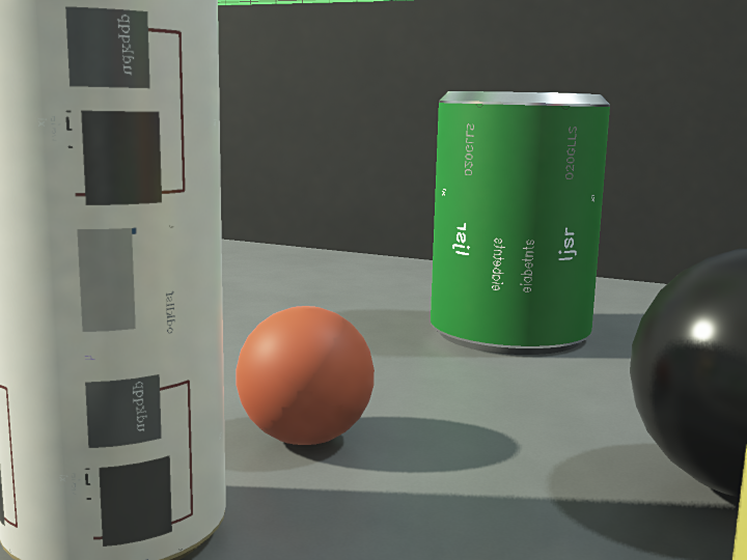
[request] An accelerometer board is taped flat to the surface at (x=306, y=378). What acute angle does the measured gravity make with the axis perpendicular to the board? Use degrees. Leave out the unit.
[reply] 76
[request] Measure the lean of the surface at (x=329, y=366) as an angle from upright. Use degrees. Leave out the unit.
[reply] 26
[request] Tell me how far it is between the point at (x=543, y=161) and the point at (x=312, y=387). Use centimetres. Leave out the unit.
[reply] 15.3
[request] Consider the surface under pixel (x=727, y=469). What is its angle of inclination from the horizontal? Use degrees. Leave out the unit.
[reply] 61
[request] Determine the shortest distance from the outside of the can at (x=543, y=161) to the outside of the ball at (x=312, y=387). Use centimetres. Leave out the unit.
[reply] 9.7
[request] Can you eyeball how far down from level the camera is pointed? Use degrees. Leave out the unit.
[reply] 12
